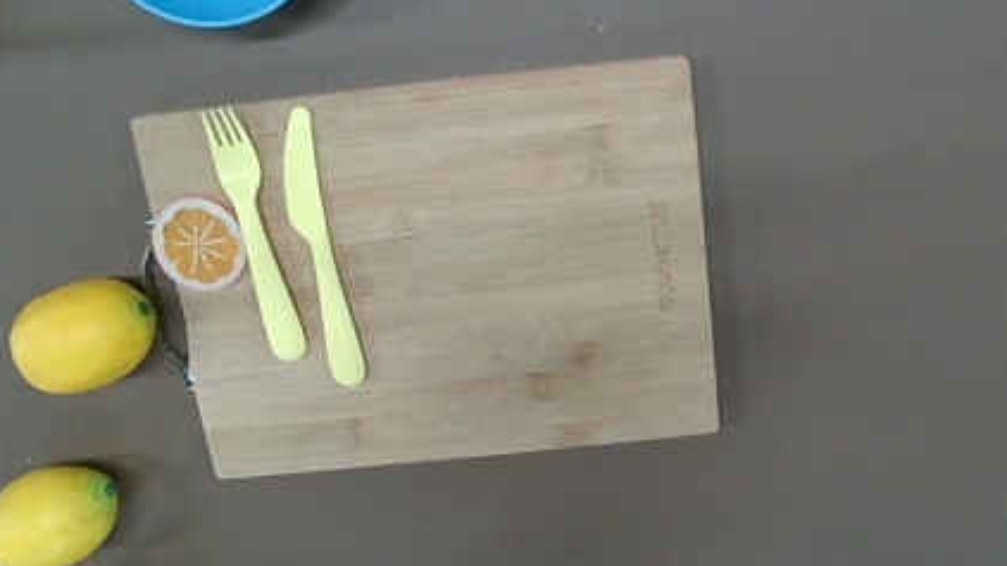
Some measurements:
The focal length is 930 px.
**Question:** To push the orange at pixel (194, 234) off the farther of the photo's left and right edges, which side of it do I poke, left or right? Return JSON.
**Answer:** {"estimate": "left"}

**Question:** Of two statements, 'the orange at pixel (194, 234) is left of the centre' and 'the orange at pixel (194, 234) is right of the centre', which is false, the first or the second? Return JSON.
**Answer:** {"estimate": "the second"}

